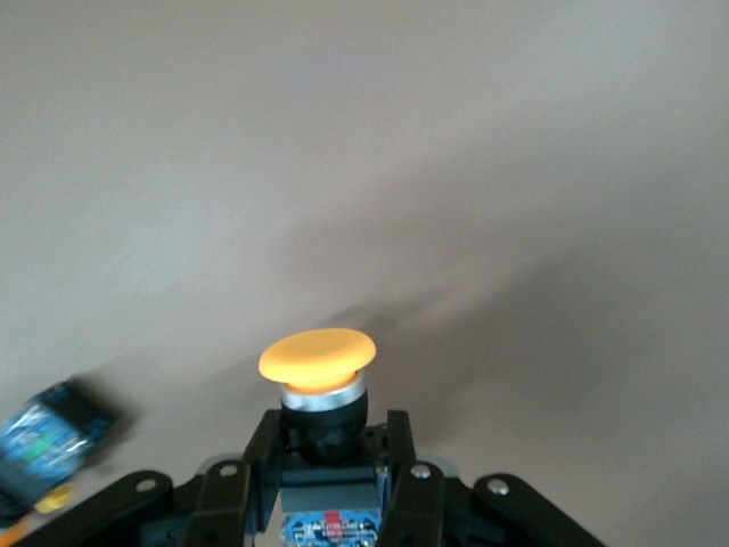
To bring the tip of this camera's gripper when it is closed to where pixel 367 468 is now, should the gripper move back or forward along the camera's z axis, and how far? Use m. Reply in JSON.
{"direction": "back", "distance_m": 0.032}

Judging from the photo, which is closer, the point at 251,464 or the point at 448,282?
the point at 251,464

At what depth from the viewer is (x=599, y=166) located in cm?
20.6

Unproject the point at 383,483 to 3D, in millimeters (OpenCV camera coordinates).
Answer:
(5, 63, 132)

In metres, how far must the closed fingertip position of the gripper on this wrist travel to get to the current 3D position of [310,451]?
0.030

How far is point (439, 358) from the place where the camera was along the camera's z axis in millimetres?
218

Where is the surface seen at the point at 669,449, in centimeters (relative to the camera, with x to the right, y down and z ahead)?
(15.5, 8.9, 22.4)

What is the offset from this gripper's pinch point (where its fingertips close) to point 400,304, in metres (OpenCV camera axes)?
(0.027, -0.045, 0.050)

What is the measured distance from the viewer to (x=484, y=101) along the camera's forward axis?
0.665 feet

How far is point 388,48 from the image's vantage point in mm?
199

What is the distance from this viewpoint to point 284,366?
13.4 centimetres

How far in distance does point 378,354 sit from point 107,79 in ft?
0.592

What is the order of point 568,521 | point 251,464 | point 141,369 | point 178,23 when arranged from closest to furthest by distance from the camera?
point 568,521
point 251,464
point 178,23
point 141,369

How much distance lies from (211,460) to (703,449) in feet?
0.824

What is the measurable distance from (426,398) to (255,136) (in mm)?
151

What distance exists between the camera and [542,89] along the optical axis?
0.663 feet

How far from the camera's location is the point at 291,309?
214 mm

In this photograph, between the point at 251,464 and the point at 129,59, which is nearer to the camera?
the point at 251,464

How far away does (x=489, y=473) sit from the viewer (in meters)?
0.225

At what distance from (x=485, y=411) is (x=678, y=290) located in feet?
0.366

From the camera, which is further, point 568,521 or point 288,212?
point 288,212

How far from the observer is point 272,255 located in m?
0.211

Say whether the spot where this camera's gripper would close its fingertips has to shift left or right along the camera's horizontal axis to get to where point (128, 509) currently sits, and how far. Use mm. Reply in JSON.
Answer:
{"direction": "left", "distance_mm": 44}

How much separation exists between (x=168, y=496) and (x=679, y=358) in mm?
233

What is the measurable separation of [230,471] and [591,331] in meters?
0.180

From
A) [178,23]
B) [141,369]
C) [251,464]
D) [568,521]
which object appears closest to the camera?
[568,521]

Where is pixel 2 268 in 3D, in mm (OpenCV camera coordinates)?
(-176, -3, 211)
